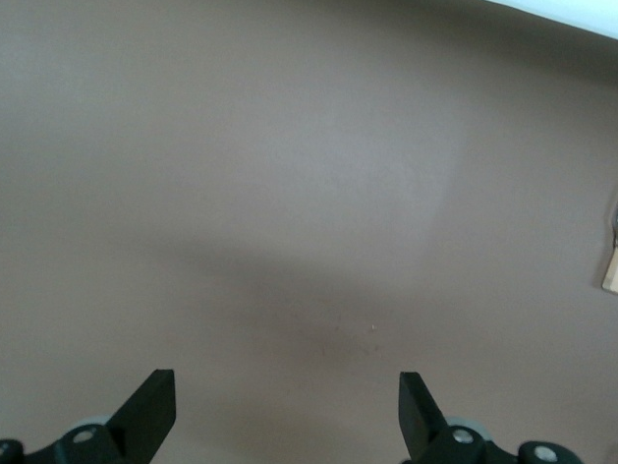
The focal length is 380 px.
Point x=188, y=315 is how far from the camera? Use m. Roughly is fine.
0.55 m.
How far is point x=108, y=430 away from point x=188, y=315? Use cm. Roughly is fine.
roughly 46 cm
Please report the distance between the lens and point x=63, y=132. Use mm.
I'd estimate 540 mm.
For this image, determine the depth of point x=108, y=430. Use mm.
Somewhere near 112 mm.
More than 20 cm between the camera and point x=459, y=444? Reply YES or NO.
NO
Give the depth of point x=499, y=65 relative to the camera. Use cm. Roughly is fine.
Point x=499, y=65 sits about 51 cm away.
